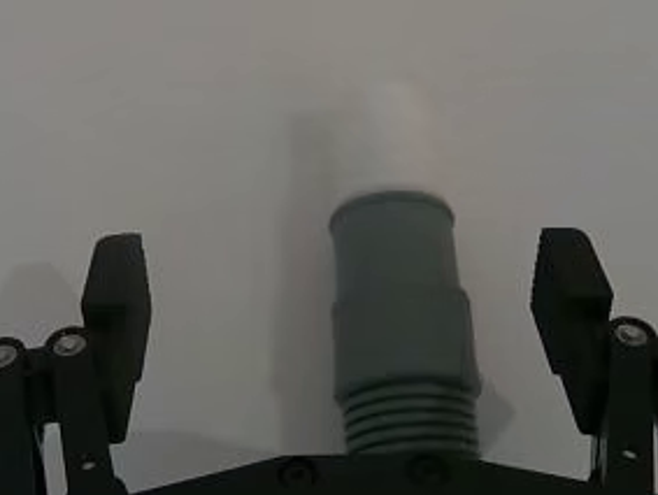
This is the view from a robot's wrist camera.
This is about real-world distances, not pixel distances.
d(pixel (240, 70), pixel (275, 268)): 6 centimeters
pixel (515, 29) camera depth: 25 centimeters
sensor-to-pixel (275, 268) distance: 22 centimeters
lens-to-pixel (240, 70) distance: 24 centimeters
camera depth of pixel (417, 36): 25 centimeters
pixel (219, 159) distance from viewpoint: 23 centimeters
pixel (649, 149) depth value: 23 centimeters
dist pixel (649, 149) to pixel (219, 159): 11 centimeters
